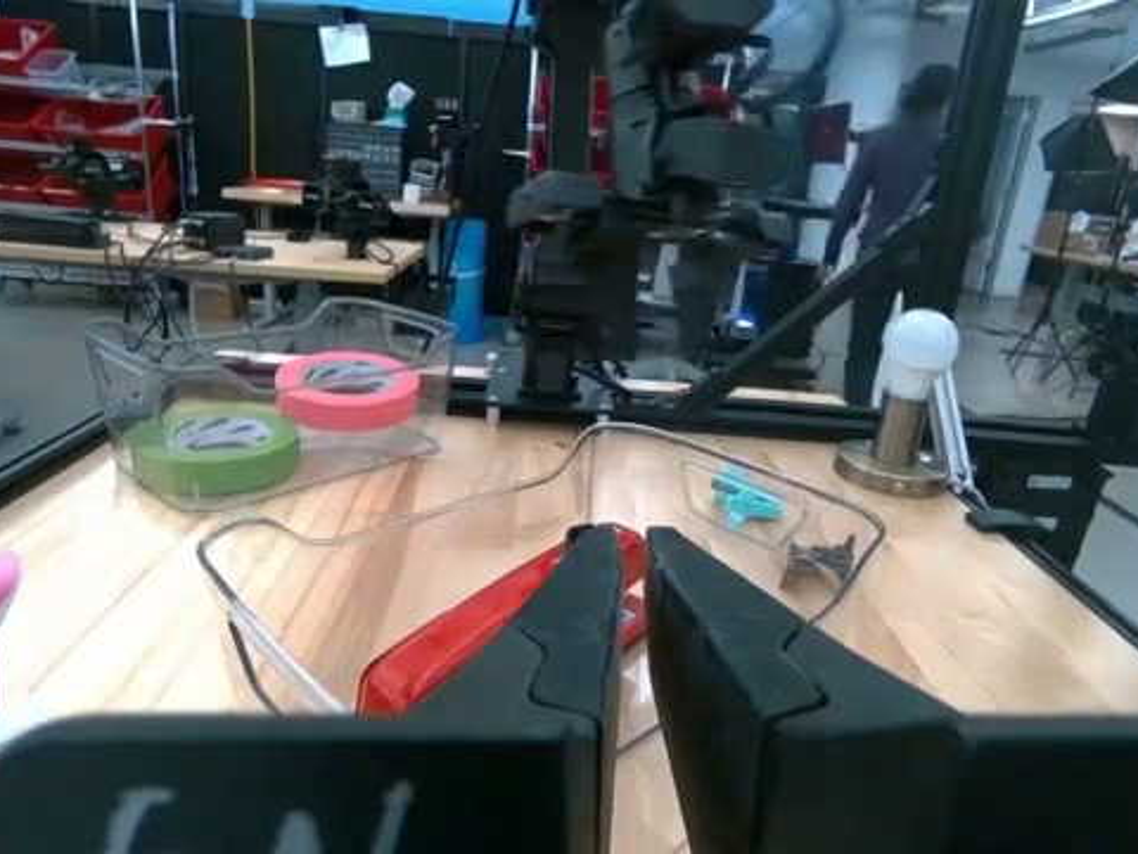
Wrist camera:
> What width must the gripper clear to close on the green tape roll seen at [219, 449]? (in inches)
2.7 in, roughly.
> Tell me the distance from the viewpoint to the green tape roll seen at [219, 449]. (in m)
Looks like 0.555 m.
